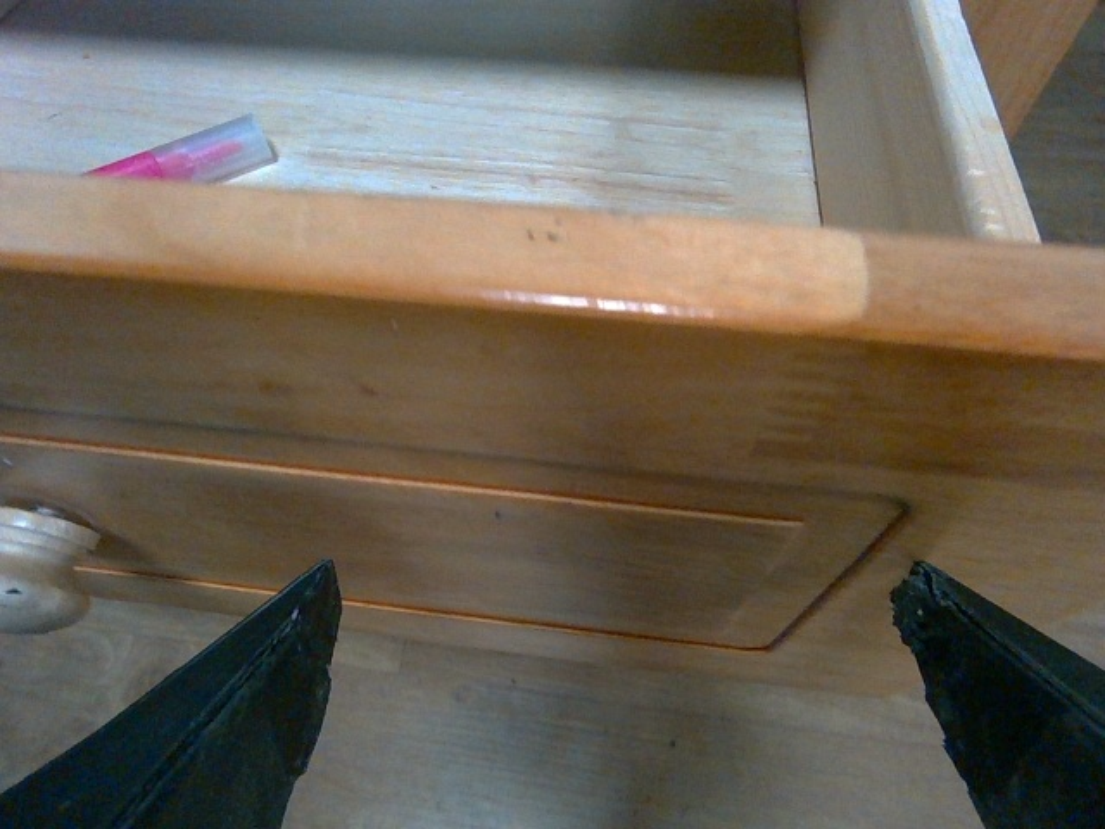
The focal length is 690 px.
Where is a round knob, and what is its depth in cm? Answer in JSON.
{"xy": [35, 560], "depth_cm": 11.8}
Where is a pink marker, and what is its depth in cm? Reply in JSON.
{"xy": [182, 159], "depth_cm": 22.4}
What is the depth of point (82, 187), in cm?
7.4
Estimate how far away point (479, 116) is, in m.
0.244
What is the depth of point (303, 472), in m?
0.098
